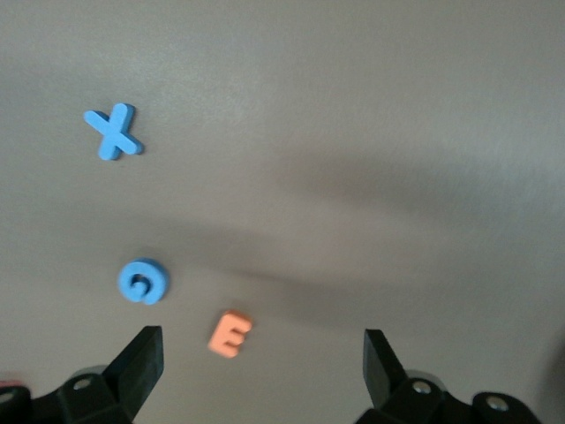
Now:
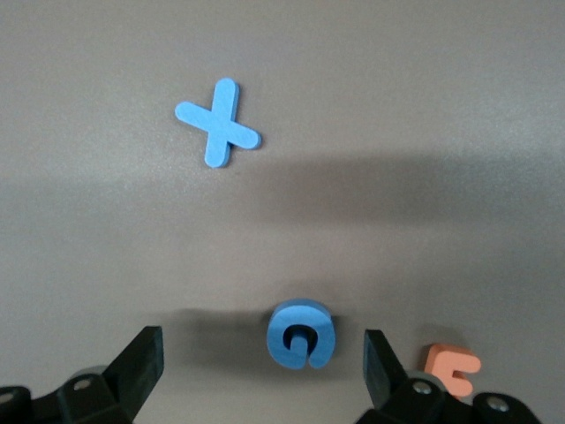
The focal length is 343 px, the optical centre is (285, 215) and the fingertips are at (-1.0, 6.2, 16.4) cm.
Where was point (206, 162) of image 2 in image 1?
[99, 155]
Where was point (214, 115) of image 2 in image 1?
[109, 125]
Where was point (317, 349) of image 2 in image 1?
[150, 292]
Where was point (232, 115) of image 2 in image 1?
[123, 128]
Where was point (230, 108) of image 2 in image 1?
[121, 124]
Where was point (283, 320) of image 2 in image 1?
[131, 269]
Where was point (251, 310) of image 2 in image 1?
[113, 257]
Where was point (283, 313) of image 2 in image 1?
[132, 265]
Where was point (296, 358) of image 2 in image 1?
[135, 294]
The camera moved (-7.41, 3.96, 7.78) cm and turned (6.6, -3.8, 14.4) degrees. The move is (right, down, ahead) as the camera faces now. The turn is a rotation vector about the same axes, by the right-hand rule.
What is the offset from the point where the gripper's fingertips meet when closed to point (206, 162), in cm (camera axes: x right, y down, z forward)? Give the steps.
Match in image 1: (99, 155)
Lens distortion: small
Corrected for the turn = (99, 155) rotated by (-6.6, 3.8, -14.4) degrees = (124, 239)
Parallax in x = 124 − 206 = -82 px
Pixels from centre = 124 − 285 = -161 px
Depth = (focal length × move right − pixels from centre × move ahead) ÷ parallax = (343 × (-7.41) − (-161) × 7.78) ÷ (-82) = (-2541.63 − (-1252.58)) ÷ (-82) = -1289.05 ÷ (-82) = 15.7 cm
Right of the camera = (x − centre x) × depth ÷ focal length = (206 − 285) × 15.7 ÷ 343 = -3.6 cm
Down from the camera = (y − centre y) × depth ÷ focal length = (162 − 215) × 15.7 ÷ 343 = -2.4 cm
From the fingertips = (right, down, depth) − fingertips = (-3.6, -2.4, 15.7) − (-1.0, 6.2, 16.4) = (-2.6, -8.6, -0.7) cm
Between the fingers? no
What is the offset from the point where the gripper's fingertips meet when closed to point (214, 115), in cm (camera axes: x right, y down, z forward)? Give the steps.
Match in image 1: (109, 125)
Lens distortion: small
Corrected for the turn = (109, 125) rotated by (-6.6, 3.8, -14.4) degrees = (128, 209)
Parallax in y = 209 − 115 = 94 px
Pixels from centre = 209 − 215 = -6 px
Depth = (focal length × move down − pixels from centre × move ahead) ÷ parallax = (343 × 3.96 − (-6) × 7.78) ÷ 94 = (1358.28 − (-46.68)) ÷ 94 = 1404.96 ÷ 94 = 14.9 cm
Right of the camera = (x − centre x) × depth ÷ focal length = (214 − 285) × 14.9 ÷ 343 = -3.1 cm
Down from the camera = (y − centre y) × depth ÷ focal length = (115 − 215) × 14.9 ÷ 343 = -4.3 cm
From the fingertips = (right, down, depth) − fingertips = (-3.1, -4.3, 14.9) − (-1.0, 6.2, 16.4) = (-2.1, -10.5, -1.5) cm
Between the fingers? no
